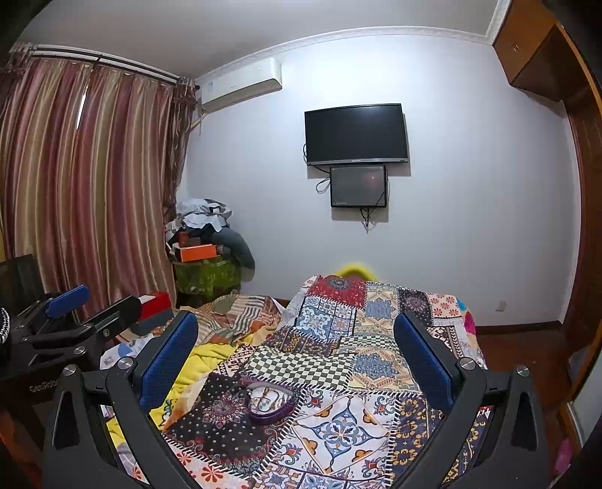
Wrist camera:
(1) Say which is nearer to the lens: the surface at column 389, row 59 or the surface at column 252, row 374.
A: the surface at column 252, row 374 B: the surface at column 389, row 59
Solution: A: the surface at column 252, row 374
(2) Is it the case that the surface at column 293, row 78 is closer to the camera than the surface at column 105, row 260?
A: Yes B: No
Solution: B: No
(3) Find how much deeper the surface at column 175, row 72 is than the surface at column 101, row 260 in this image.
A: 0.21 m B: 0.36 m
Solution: B: 0.36 m
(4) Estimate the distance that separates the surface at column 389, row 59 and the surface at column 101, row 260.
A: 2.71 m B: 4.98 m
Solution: A: 2.71 m
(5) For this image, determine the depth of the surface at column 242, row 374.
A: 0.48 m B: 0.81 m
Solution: A: 0.48 m
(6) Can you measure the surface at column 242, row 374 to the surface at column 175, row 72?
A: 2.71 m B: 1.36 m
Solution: A: 2.71 m
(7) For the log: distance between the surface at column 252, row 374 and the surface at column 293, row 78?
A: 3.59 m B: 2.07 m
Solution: B: 2.07 m
